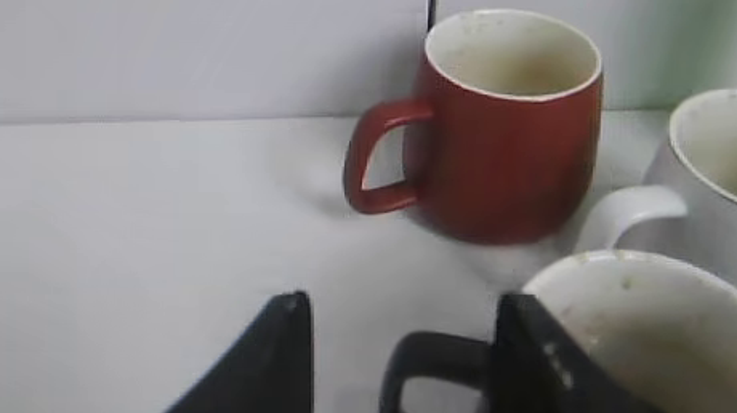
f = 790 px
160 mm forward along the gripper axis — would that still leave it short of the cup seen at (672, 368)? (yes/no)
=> No
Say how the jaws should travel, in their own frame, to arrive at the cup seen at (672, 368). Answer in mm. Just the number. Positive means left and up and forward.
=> (-88, -83, 111)
